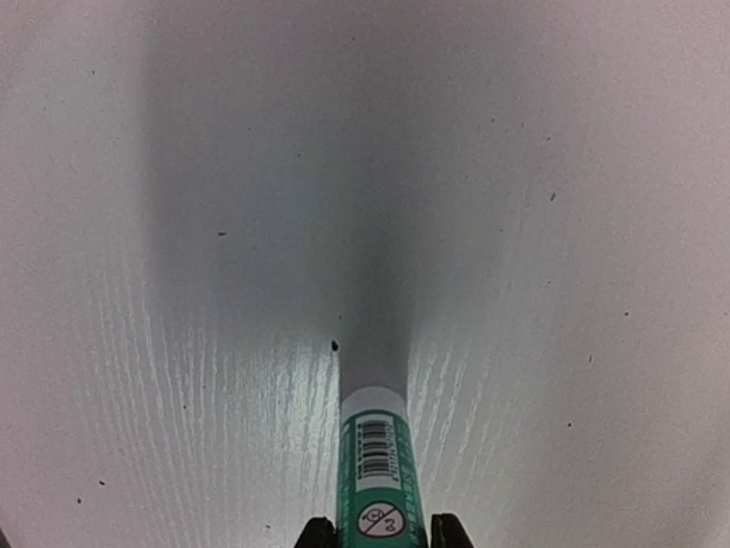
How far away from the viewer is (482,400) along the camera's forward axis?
0.138 metres

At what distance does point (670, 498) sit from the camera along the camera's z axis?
0.530 feet

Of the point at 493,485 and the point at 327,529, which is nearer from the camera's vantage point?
the point at 327,529

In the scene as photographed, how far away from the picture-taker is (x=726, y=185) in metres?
0.123

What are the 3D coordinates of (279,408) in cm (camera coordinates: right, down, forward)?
(-2.5, 3.9, 13.4)

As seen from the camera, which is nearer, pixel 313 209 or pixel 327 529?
pixel 327 529

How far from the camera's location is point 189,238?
0.119 m

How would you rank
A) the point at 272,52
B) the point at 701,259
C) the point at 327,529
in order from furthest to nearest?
the point at 701,259 > the point at 272,52 > the point at 327,529

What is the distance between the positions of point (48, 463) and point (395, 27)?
177 mm

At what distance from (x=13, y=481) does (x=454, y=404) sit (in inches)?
6.58

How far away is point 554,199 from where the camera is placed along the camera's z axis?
4.78 inches

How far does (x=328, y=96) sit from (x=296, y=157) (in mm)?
17

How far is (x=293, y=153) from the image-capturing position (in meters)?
0.114

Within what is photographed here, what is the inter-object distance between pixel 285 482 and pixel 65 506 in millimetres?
91

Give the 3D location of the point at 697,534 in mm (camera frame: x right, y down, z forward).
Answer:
(163, 128, 174)

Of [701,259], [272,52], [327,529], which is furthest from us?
[701,259]

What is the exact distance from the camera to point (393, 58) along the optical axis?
109 mm

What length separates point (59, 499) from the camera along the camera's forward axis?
142 mm

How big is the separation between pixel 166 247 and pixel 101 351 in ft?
0.129

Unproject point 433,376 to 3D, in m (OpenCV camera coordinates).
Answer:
(0.020, 0.029, 0.134)

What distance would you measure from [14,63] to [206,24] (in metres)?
0.058

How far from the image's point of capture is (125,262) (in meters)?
0.119
